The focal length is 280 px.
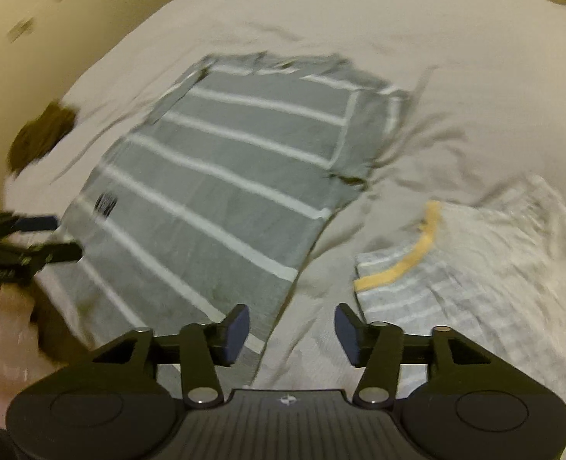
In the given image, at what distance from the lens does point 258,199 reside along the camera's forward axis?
14.06 inches

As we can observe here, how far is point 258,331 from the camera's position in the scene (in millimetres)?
283

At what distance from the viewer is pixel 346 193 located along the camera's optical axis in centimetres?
32.9

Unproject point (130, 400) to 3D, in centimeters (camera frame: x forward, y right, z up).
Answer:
(4.7, -3.3, -3.6)

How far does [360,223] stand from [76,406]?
0.290 metres

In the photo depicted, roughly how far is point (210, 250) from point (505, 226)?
1.104 ft

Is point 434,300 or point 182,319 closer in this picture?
point 434,300

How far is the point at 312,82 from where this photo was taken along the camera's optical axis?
1.445ft

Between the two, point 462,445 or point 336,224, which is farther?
point 336,224

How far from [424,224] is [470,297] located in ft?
0.294

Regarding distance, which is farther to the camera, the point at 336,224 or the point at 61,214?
the point at 61,214

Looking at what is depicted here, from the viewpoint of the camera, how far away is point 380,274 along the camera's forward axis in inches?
10.28

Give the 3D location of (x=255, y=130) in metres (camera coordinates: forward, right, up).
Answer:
(0.419, -0.042, 0.152)

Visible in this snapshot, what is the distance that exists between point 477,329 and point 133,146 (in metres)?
0.600

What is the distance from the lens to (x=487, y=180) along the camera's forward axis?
26.7cm

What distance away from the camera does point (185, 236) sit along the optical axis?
353 mm

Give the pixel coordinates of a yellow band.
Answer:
[424,246]

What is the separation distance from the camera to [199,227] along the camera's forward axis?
13.97 inches
